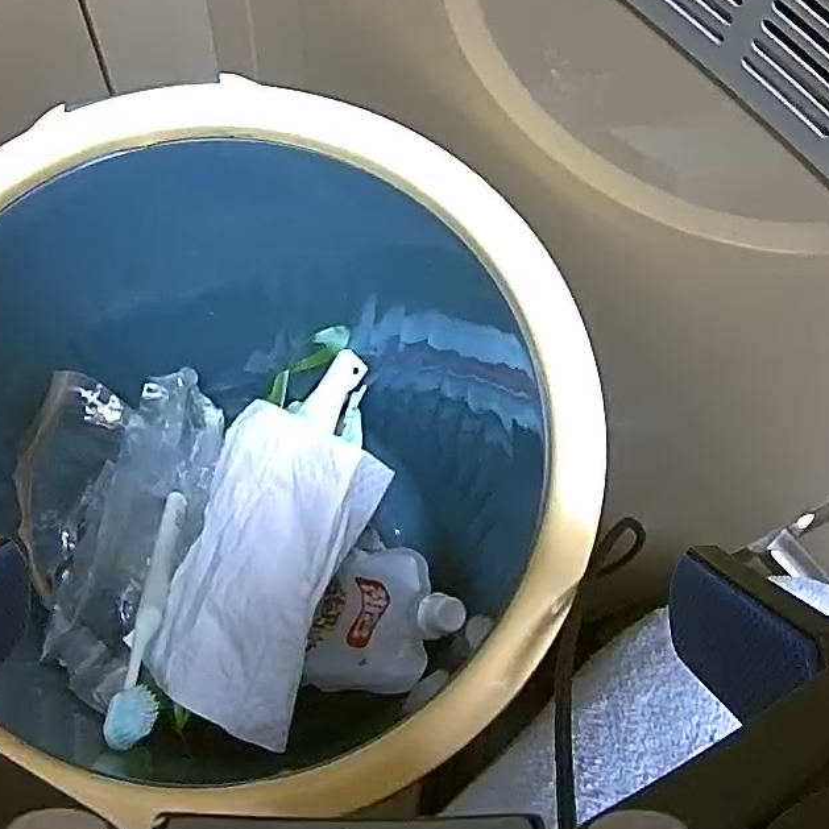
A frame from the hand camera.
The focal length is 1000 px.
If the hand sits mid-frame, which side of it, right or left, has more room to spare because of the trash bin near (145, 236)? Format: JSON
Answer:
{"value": "right"}
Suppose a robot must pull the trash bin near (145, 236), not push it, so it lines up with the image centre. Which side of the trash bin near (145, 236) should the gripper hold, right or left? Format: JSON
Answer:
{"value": "right"}
